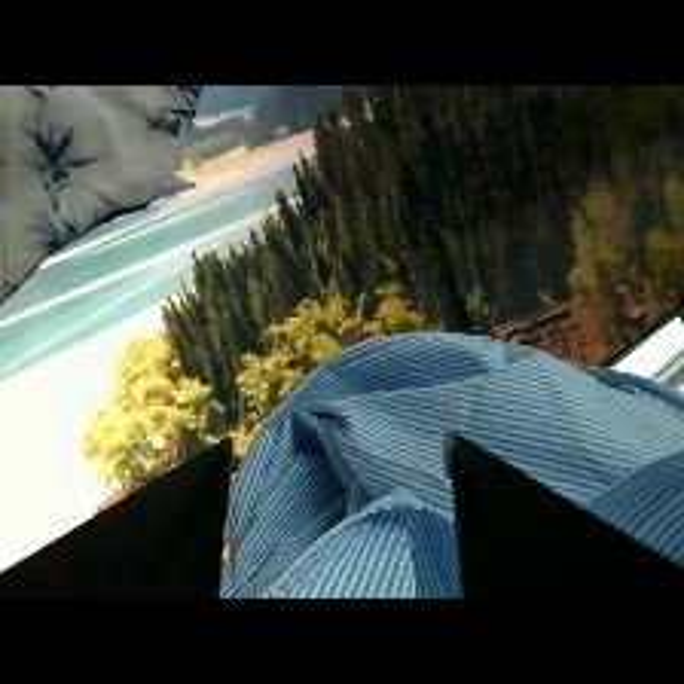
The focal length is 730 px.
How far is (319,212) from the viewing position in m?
0.593

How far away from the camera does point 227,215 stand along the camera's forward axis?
54.7 cm

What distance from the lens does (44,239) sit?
0.475 meters

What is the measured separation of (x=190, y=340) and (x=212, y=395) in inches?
1.73

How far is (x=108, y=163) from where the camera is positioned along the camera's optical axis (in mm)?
497

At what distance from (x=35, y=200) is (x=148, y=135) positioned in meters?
0.090

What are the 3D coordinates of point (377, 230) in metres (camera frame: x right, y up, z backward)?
(0.050, 0.105, -0.624)

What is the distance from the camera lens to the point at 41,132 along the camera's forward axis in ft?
1.549

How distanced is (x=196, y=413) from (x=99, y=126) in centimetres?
20.9

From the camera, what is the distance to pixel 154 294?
1.701 ft

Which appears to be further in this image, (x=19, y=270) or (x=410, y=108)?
(x=410, y=108)

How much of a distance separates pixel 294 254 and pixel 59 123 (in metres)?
0.195

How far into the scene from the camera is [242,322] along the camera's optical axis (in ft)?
1.825

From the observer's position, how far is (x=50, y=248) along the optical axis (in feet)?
1.569

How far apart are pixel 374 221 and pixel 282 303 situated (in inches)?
4.53

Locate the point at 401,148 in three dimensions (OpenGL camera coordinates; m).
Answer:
(0.072, 0.179, -0.637)

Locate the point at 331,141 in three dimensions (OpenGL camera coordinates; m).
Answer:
(0.010, 0.173, -0.597)

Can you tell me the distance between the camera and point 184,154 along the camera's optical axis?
1.728 feet

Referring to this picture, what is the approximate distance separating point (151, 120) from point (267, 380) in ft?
0.676
